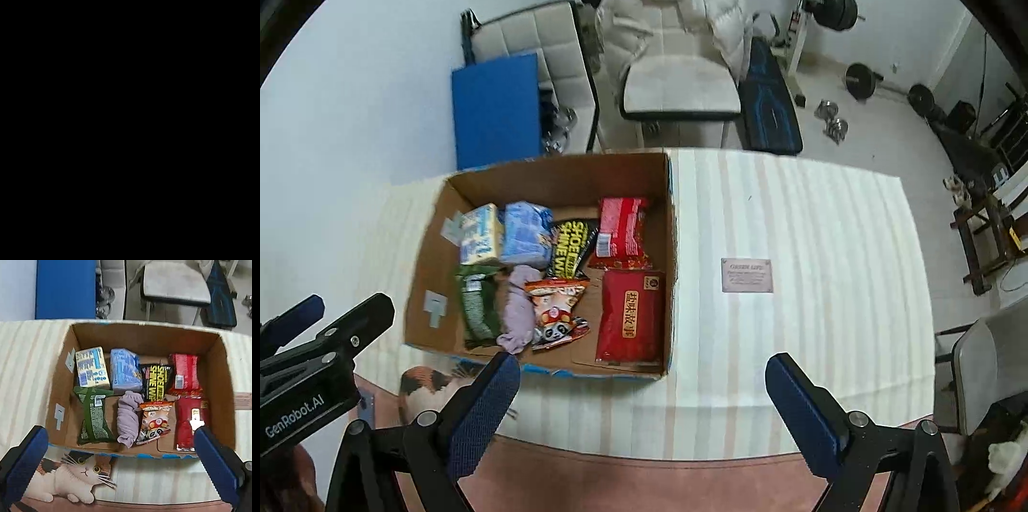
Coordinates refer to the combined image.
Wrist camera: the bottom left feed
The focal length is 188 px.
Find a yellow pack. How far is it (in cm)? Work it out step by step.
Position in the image: (92, 367)
Endpoints: (77, 373), (106, 367)
Span in pixels = √((106 - 77)² + (373 - 367)²) = 30 px
Physical span ≈ 6.2 cm
Distance from the camera = focal length · physical span / span in pixels = 188 · 6.2 / 30 = 38.9 cm
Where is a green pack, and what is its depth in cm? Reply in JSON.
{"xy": [94, 416], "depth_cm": 33.5}
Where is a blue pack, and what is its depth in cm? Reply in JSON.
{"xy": [125, 369], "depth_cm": 39.4}
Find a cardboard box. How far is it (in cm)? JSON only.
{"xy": [227, 379], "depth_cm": 31.2}
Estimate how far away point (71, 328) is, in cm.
37.8
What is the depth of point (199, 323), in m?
1.34
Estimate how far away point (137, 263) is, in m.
1.08
